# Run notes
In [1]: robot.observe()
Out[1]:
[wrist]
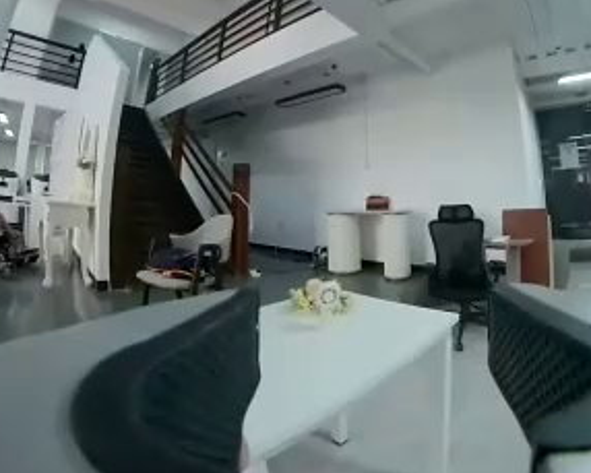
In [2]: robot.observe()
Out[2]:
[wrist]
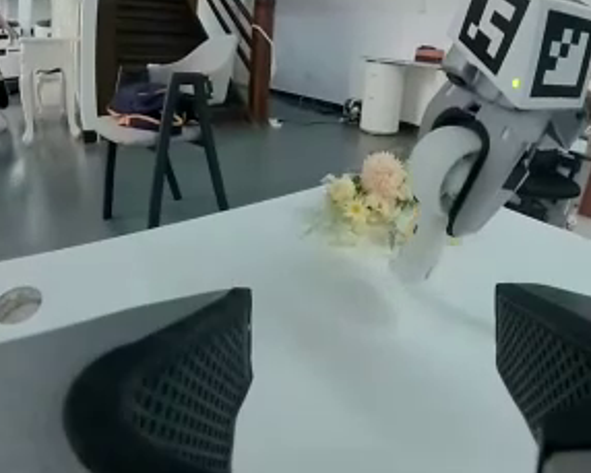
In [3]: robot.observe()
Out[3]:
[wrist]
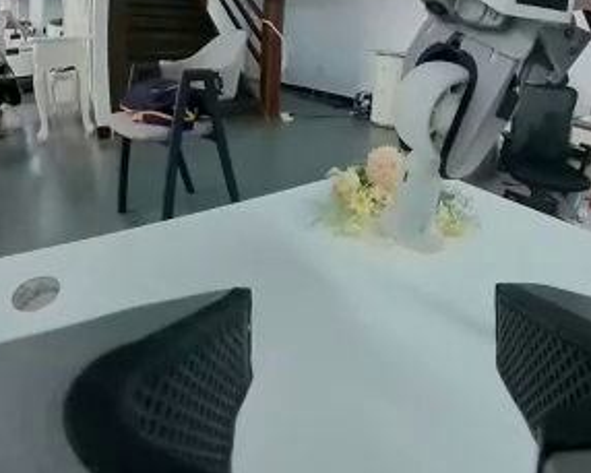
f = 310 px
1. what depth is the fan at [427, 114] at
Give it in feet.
0.6
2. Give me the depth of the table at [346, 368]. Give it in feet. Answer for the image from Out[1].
2.5
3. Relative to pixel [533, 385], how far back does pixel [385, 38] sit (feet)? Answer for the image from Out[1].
7.4
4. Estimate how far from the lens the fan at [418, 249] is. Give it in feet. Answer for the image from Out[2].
0.9
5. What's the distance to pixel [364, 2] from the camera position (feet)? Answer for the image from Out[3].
9.4
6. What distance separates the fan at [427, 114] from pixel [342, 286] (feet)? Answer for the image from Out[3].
0.7
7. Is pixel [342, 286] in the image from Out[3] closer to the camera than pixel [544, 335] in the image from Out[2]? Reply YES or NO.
NO
